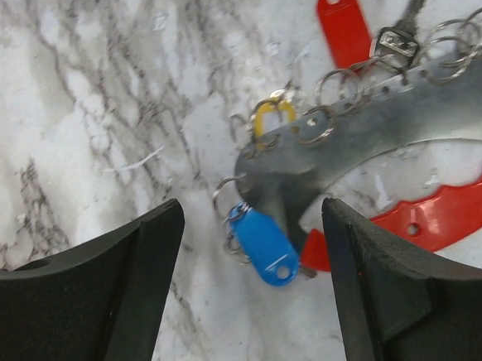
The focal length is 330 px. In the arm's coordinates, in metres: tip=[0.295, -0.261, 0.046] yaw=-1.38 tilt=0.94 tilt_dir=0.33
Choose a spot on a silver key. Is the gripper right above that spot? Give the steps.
Silver key: pixel (396, 40)
Going straight down, the gripper lands at: (262, 203)
Offset right in the picture ~ 0.070 m
Offset up in the picture ~ 0.084 m
Picture right, in the arm's axes = (cos(yaw), sin(yaw)) = (cos(-1.38), sin(-1.38)) = (0.190, -0.982)
Picture up, in the arm's axes = (-sin(yaw), cos(yaw)) = (0.982, 0.190)
Move = offset right * picture right + offset up * picture up = 0.070 * (0.190, -0.982) + 0.084 * (0.982, 0.190) = (0.096, -0.053) m
Goal = tip + move = (0.295, -0.261) + (0.096, -0.053) = (0.391, -0.314) m
Distance to move = sqrt(0.096**2 + (-0.053)**2) = 0.110 m
Lined up (within 0.02 m)? 0.110 >= 0.02, so no
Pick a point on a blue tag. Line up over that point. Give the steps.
Blue tag: pixel (275, 259)
Going straight down, the gripper lands at: (262, 203)
Offset right in the picture ~ 0.007 m
Offset up in the picture ~ -0.029 m
Picture right, in the arm's axes = (cos(yaw), sin(yaw)) = (cos(-1.38), sin(-1.38)) = (0.190, -0.982)
Picture up, in the arm's axes = (-sin(yaw), cos(yaw)) = (0.982, 0.190)
Move = offset right * picture right + offset up * picture up = 0.007 * (0.190, -0.982) + (-0.029) * (0.982, 0.190) = (-0.027, -0.012) m
Goal = tip + move = (0.295, -0.261) + (-0.027, -0.012) = (0.268, -0.273) m
Distance to move = sqrt((-0.027)**2 + (-0.012)**2) = 0.030 m
Lined up already (within 0.02 m)? 0.030 >= 0.02, so no
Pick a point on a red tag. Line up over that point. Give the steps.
Red tag: pixel (339, 12)
Going straight down, the gripper lands at: (262, 203)
Offset right in the picture ~ 0.042 m
Offset up in the picture ~ 0.100 m
Picture right, in the arm's axes = (cos(yaw), sin(yaw)) = (cos(-1.38), sin(-1.38)) = (0.190, -0.982)
Picture up, in the arm's axes = (-sin(yaw), cos(yaw)) = (0.982, 0.190)
Move = offset right * picture right + offset up * picture up = 0.042 * (0.190, -0.982) + 0.100 * (0.982, 0.190) = (0.106, -0.022) m
Goal = tip + move = (0.295, -0.261) + (0.106, -0.022) = (0.401, -0.283) m
Distance to move = sqrt(0.106**2 + (-0.022)**2) = 0.108 m
Lined up already (within 0.02 m)? 0.108 >= 0.02, so no
